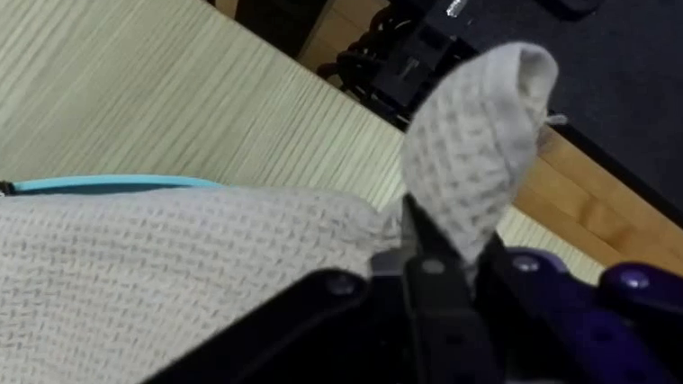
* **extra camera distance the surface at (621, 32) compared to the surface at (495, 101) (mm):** 232
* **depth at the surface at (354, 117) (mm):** 340
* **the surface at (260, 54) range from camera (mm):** 331
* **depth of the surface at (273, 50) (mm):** 334
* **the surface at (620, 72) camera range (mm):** 385
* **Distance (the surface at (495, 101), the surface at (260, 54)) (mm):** 199
